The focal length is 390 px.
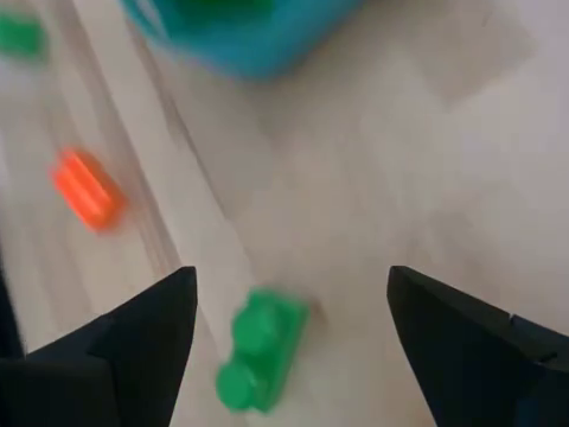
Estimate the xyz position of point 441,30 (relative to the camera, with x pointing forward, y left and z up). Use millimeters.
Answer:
(211, -83, 98)

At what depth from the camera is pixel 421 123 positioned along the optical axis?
0.211 metres

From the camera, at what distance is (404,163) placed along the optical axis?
213 millimetres

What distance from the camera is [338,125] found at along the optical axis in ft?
0.750

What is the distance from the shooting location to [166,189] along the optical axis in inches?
10.80

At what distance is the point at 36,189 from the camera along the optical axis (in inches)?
13.13

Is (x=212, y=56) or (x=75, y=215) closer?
(x=212, y=56)

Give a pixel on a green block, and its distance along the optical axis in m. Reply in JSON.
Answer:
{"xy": [260, 349], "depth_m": 0.198}

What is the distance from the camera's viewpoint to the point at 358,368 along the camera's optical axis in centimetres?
21.2

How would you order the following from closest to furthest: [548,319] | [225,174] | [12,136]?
1. [548,319]
2. [225,174]
3. [12,136]

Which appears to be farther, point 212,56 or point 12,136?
point 12,136

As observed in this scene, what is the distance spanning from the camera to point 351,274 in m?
0.218

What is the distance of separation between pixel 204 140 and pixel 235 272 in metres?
0.093

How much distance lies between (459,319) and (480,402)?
0.015 meters

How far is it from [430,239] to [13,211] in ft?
1.182

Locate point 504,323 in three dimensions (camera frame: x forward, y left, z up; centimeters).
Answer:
(7.3, -4.0, -2.0)

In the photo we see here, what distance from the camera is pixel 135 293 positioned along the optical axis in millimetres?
278

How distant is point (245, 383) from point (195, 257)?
0.095m
